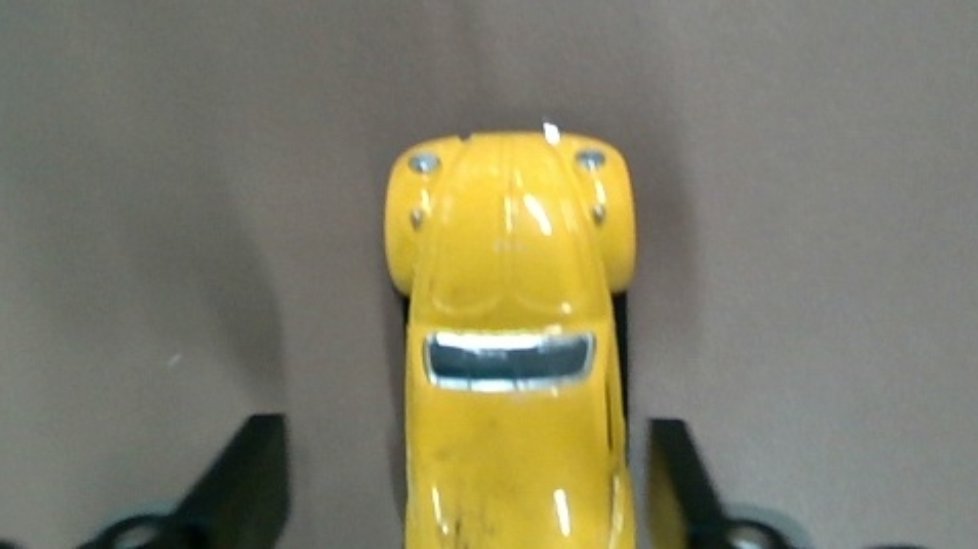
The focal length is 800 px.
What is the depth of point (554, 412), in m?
0.14
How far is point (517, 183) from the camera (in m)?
0.14
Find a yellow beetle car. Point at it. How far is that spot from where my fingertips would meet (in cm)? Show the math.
Where the fingertips would meet: pixel (473, 449), depth: about 16.4 cm
Yellow beetle car: pixel (509, 228), depth: about 14.1 cm
Forward = object depth - fingertip depth = 14.1 - 16.4 = -2.3 cm
Right of the fingertips: about 0.8 cm
Down from the fingertips: about -4.8 cm
Distance = sqrt(forward^2 + right^2 + down^2) = sqrt((-2.3)^2 + 0.8^2 + (-4.8)^2) = 5.4 cm
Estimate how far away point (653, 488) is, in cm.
14.5
